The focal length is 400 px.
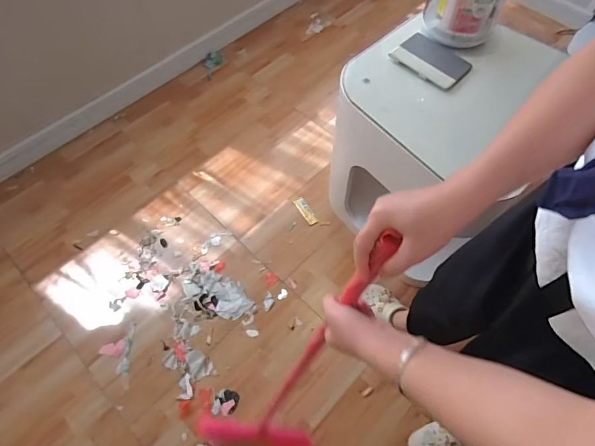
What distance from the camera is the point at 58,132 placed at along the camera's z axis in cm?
158.7

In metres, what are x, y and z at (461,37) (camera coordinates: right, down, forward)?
(0.431, -0.491, 1.027)

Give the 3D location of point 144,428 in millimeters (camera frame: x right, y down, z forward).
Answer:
(-418, 560, 1114)

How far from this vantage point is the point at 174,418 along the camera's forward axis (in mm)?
1129

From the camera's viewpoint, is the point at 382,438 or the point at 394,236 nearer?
the point at 394,236

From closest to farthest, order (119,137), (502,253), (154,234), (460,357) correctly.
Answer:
(460,357) → (502,253) → (154,234) → (119,137)

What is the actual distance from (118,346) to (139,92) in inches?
42.32

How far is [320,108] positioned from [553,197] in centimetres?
146.4

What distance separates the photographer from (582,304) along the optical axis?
30.1cm

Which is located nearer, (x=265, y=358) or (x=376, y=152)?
(x=376, y=152)

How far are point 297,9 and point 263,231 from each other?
49.30 inches

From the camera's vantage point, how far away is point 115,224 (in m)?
1.465

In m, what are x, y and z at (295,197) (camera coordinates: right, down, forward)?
(-0.006, -0.097, 1.496)

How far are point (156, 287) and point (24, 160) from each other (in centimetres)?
76.8

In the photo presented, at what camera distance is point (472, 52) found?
1041mm

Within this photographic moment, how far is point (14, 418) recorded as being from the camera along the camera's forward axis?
45.28 inches

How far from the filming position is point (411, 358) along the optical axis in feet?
1.332

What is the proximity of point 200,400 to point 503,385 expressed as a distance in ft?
3.271

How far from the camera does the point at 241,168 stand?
1.576 meters

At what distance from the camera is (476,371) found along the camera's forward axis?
36.7cm

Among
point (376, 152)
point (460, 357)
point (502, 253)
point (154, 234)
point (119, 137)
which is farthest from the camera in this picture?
point (119, 137)

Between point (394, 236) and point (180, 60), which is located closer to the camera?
point (394, 236)

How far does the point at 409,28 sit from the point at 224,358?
109.8 centimetres
